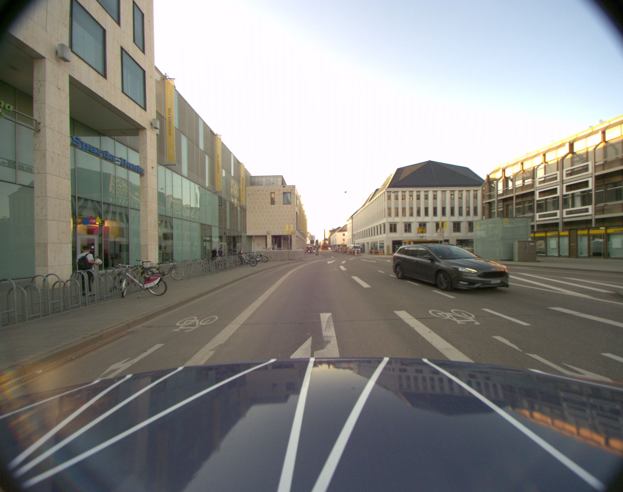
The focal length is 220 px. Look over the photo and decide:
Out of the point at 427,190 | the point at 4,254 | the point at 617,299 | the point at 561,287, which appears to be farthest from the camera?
the point at 427,190

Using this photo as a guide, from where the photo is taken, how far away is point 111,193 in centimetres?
1485

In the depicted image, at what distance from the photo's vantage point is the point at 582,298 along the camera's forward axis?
19.9 ft

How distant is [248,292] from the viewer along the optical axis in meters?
8.37

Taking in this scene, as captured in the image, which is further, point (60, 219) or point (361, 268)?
point (361, 268)

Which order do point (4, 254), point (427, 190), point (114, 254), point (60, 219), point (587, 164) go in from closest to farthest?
point (60, 219), point (4, 254), point (587, 164), point (114, 254), point (427, 190)

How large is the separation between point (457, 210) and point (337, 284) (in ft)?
146

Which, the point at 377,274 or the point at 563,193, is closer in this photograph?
the point at 377,274

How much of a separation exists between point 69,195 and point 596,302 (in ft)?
60.4

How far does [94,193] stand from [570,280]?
999 inches

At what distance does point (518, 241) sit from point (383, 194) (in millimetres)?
26967

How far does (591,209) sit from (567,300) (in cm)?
2543

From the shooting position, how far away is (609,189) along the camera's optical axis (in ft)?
66.8

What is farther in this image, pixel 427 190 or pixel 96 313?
pixel 427 190

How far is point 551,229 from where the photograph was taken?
2504 cm

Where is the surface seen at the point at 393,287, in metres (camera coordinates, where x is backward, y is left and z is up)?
(-8.26, -3.05, -1.47)

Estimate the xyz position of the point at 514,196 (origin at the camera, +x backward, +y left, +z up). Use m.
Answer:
(-29.30, -26.99, 7.01)

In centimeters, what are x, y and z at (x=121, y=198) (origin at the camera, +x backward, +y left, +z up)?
(-1556, 1359, 355)

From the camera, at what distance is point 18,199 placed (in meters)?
10.2

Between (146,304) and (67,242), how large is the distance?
6.27m

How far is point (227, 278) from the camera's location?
1157 cm

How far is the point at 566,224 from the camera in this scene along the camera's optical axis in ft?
77.3

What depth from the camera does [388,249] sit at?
4335 centimetres
